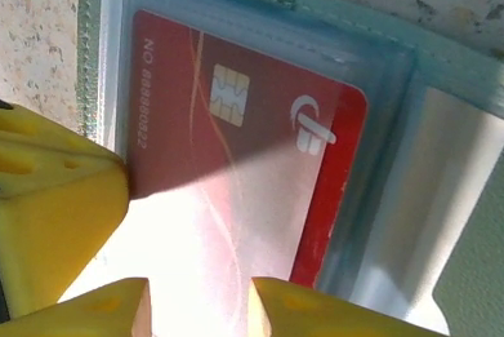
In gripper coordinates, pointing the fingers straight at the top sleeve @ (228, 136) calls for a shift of 6 millimetres right and 23 millimetres up.
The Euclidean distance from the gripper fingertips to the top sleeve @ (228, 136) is 32 millimetres.
